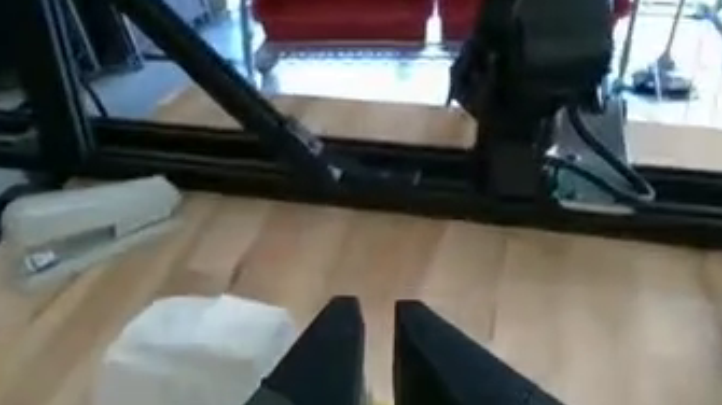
the spot at (341, 324) observed depth	0.093 m
range to the spot at (89, 330)	0.416 m
distance camera to the spot at (526, 93)	0.443 m
distance camera to the spot at (335, 225)	0.506 m
range to the spot at (714, 289)	0.439 m
depth to the spot at (85, 227)	0.468 m
direct distance the spot at (335, 225)–the spot at (714, 289)	0.248 m
spatial distance the spot at (89, 330) to the spot at (526, 93)	0.306 m
